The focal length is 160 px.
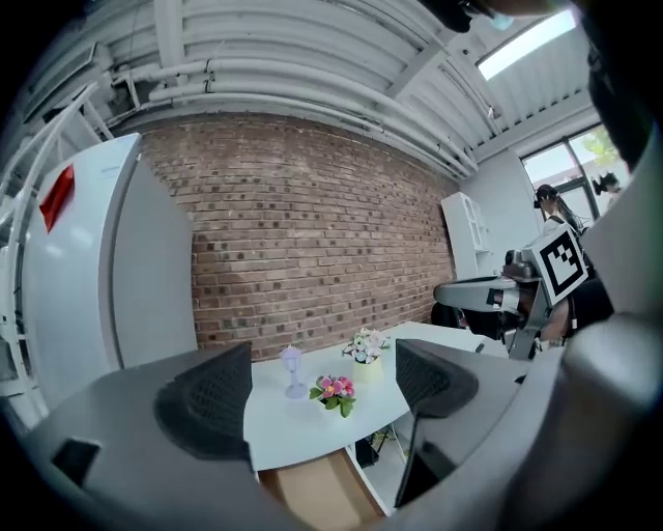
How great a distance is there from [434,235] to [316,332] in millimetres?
1546

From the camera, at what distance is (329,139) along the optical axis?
1.130 m

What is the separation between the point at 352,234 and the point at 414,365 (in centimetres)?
104.9

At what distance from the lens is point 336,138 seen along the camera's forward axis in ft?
3.804

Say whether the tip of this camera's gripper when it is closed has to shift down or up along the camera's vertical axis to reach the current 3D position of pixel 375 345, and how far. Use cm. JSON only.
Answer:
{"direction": "down", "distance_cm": 23.5}

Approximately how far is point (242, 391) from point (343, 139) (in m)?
1.669

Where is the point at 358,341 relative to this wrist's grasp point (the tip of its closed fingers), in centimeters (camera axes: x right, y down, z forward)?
(10.3, 22.9, 43.3)

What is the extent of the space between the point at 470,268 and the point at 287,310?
184.2 cm

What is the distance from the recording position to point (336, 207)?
1.048 m

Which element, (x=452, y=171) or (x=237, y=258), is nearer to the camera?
(x=237, y=258)

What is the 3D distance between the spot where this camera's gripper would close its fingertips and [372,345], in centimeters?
49.3

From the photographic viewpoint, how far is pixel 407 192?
141.8 cm

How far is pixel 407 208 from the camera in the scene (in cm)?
136.6

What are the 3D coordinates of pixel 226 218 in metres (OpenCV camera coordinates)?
(-0.578, -0.269, 0.768)

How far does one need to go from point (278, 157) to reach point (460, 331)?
5.430 ft

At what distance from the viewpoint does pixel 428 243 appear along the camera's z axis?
142.6cm

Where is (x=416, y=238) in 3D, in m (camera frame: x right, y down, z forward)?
(0.834, -0.266, 1.360)

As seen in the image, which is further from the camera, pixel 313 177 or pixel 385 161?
pixel 385 161

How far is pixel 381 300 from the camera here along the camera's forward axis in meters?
1.096

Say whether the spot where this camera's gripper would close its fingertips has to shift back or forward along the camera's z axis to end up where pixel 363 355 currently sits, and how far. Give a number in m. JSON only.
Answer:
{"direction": "forward", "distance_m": 0.392}

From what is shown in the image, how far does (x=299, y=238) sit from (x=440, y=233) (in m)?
1.610

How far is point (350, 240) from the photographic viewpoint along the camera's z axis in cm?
105.7

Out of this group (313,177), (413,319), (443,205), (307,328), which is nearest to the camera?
(307,328)

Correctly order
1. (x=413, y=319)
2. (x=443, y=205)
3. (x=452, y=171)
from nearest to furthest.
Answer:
1. (x=413, y=319)
2. (x=443, y=205)
3. (x=452, y=171)

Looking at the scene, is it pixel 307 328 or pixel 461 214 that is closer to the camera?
pixel 307 328

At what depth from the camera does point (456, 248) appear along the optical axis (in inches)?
58.52

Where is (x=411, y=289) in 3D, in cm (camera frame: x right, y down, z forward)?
(70.5, 20.4, 123.7)
